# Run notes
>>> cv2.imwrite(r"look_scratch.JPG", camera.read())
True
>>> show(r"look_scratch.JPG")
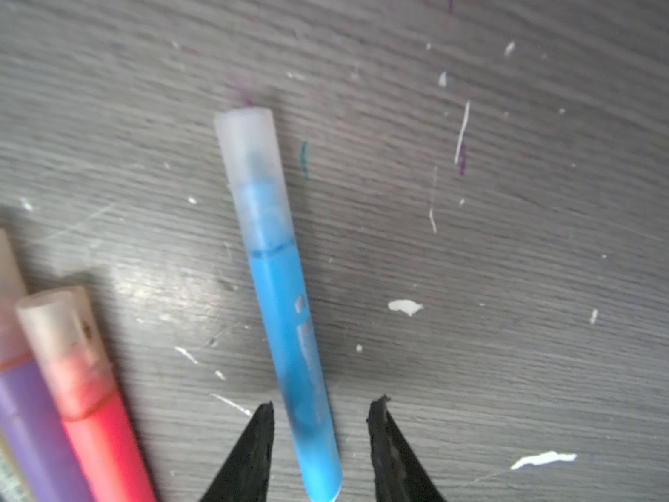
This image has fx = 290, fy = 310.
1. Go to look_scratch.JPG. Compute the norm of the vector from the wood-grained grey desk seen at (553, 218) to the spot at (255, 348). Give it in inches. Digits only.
4.5
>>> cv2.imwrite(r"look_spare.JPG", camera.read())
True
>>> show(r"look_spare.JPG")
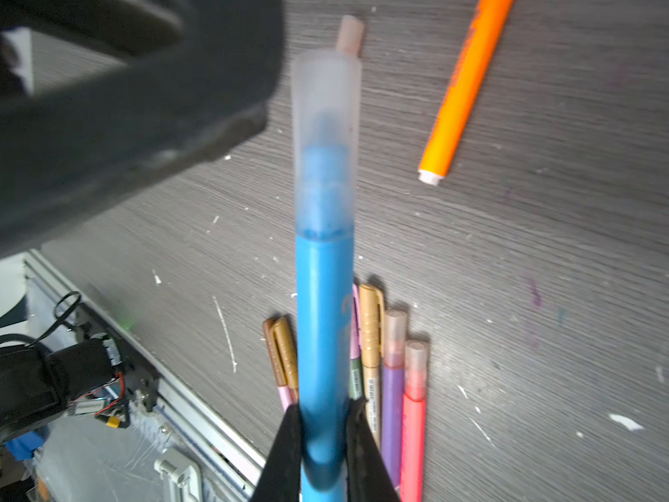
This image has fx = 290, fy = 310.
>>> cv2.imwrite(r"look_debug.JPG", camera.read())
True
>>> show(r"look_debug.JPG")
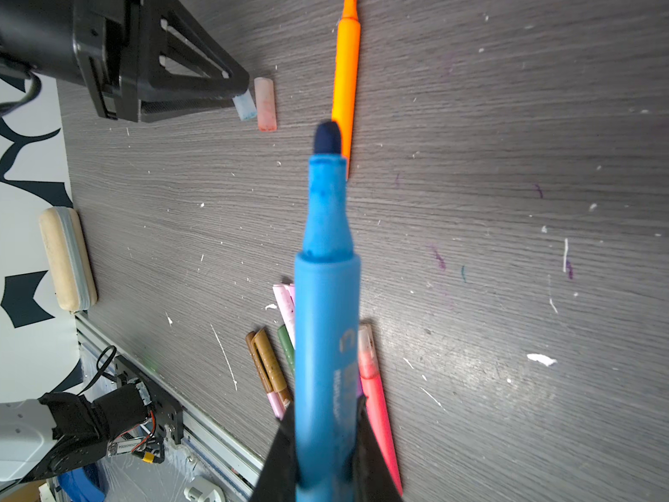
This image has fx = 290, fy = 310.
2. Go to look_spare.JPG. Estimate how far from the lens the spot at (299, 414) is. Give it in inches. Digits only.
3.2
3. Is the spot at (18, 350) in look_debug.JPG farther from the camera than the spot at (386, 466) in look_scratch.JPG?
Yep.
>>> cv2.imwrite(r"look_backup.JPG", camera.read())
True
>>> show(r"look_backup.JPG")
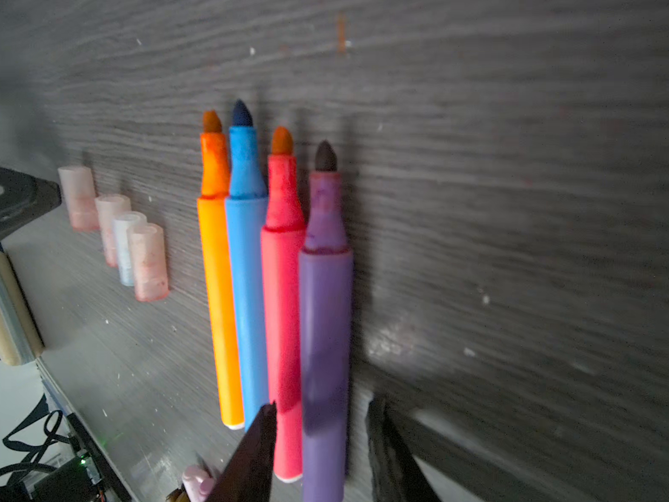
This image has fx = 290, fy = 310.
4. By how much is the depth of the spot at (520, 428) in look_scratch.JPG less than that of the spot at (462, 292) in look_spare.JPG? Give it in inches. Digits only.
2.2
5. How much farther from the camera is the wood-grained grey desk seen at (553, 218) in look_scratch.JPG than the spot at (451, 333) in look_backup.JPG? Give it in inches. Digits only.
1.2
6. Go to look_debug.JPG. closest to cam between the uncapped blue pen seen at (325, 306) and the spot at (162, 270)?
uncapped blue pen seen at (325, 306)
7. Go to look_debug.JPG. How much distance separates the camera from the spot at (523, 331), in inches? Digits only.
6.7
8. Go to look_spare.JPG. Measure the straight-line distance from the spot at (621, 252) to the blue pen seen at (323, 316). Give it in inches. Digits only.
6.7
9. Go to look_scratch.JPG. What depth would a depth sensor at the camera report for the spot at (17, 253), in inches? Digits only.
3.2
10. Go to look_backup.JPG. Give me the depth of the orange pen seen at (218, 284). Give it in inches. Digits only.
4.0
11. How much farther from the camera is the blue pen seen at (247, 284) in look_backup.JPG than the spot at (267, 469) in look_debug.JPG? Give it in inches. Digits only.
1.2
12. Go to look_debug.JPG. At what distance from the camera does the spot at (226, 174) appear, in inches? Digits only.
11.2
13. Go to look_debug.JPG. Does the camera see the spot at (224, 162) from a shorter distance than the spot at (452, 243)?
Nope.
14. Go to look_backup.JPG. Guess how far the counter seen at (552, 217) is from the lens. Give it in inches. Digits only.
2.3
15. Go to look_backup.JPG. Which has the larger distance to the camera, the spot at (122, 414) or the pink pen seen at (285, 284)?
spot at (122, 414)
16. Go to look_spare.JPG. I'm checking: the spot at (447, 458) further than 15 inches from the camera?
Nope.
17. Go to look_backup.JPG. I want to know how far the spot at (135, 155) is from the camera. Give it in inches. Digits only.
5.4
